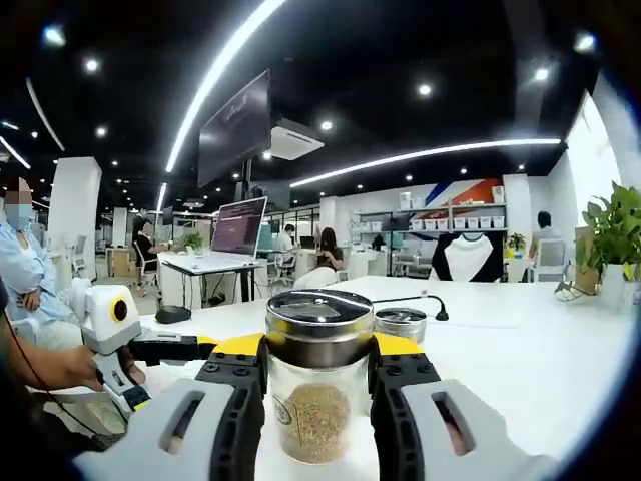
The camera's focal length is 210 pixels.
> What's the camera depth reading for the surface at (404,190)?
~5.21 meters.
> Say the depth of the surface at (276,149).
~3.22 meters.
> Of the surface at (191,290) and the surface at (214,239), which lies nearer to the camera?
The surface at (214,239).
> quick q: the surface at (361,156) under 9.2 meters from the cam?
Yes.
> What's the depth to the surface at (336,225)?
~5.83 meters.
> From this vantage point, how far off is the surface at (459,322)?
~0.40 meters.
